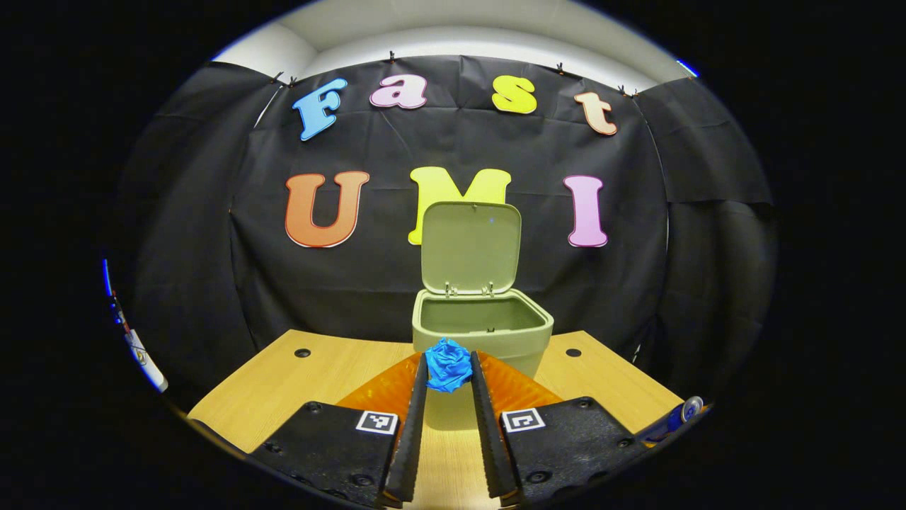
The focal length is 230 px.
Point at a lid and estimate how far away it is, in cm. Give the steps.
Position in the image: (470, 229)
Edge pixels: (422, 247), (519, 247)
Span in pixels = 519 - 422 = 97 px
True span: about 18.9 cm
Distance = focal length * true span / span in pixels = 230 * 18.9 / 97 = 44.8 cm
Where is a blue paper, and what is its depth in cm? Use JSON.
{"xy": [444, 356], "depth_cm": 13.0}
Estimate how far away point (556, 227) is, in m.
0.764
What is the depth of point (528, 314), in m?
0.359
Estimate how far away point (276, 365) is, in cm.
43.3
